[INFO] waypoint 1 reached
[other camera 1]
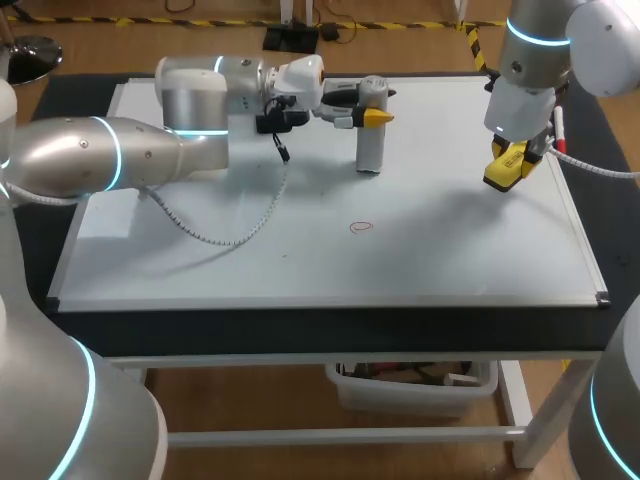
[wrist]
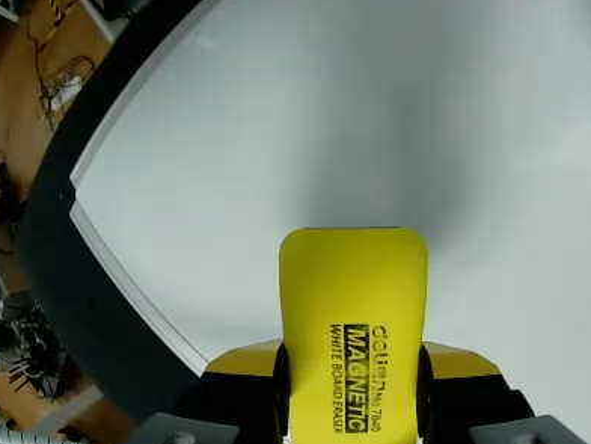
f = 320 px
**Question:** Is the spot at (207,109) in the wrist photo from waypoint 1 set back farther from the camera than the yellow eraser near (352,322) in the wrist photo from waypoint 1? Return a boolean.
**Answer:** True

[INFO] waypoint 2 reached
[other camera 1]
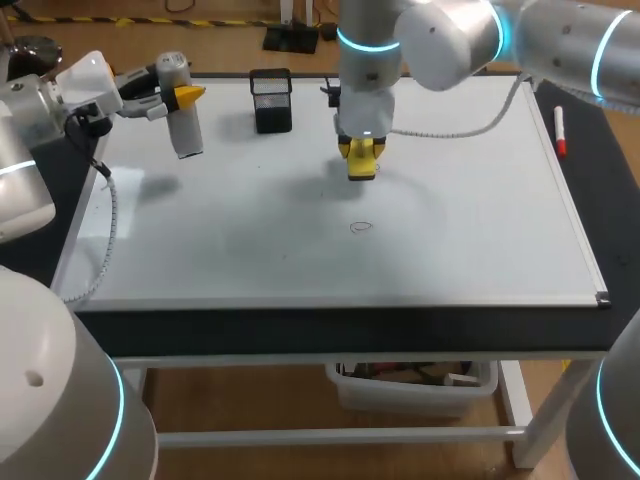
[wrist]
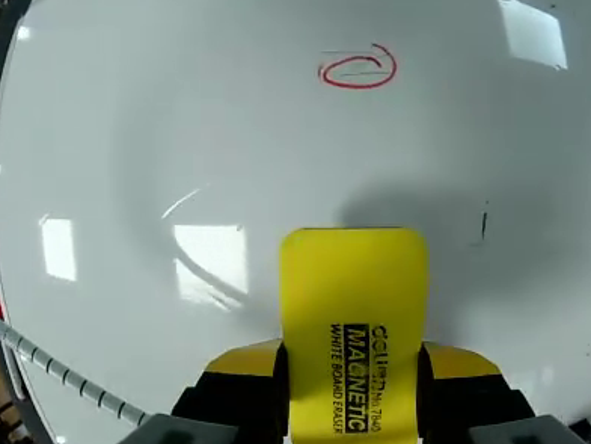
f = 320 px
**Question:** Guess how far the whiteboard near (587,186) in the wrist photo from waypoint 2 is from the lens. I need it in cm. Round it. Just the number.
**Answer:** 13

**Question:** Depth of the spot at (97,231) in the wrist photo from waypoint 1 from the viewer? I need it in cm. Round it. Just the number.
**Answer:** 22

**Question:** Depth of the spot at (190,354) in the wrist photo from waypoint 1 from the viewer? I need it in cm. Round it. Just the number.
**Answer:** 21

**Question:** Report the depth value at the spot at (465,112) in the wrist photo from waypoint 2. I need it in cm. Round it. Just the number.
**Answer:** 14

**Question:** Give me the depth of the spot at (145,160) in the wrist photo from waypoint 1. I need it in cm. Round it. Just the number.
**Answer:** 21

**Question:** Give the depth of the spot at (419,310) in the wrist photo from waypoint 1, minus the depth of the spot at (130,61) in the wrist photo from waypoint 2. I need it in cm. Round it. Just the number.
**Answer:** -9

